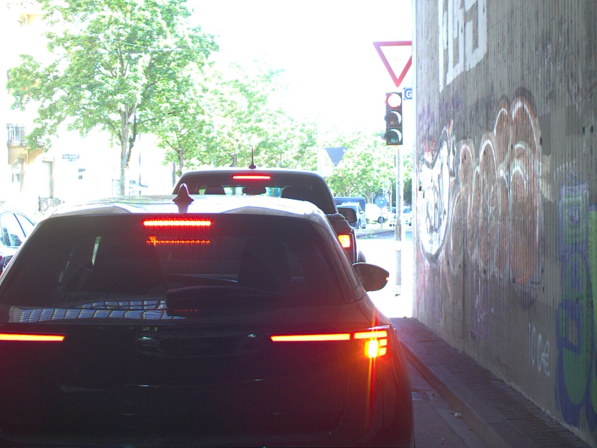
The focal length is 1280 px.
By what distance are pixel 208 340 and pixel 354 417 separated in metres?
0.55

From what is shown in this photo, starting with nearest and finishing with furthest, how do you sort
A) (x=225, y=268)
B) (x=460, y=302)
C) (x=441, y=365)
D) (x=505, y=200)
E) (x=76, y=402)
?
(x=76, y=402), (x=225, y=268), (x=505, y=200), (x=441, y=365), (x=460, y=302)

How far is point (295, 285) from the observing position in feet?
15.1

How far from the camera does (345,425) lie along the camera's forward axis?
4.34 metres

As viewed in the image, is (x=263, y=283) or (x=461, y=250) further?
(x=461, y=250)

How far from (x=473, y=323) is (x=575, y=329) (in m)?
4.09

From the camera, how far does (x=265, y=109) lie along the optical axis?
3059 inches

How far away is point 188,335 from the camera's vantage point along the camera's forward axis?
435cm

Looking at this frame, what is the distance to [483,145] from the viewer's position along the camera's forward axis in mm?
11337

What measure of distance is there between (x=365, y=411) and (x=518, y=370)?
5.69 metres

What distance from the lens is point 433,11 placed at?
15.0 m

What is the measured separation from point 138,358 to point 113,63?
57.2 meters

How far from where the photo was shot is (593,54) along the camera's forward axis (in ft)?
24.3

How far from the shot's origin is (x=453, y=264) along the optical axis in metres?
13.3

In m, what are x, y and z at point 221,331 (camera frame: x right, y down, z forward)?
(-0.26, 0.37, 4.39)

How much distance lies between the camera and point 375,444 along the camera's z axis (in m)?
4.30

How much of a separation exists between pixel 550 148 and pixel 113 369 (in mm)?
5013

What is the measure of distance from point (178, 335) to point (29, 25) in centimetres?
6124

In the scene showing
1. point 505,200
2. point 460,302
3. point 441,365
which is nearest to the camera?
point 505,200

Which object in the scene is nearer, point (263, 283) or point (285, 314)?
point (285, 314)

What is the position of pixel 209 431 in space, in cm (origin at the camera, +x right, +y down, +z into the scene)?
(-30, 69, 429)

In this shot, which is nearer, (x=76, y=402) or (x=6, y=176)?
(x=76, y=402)

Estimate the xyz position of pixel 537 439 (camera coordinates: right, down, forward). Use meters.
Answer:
(1.47, 1.32, 7.89)
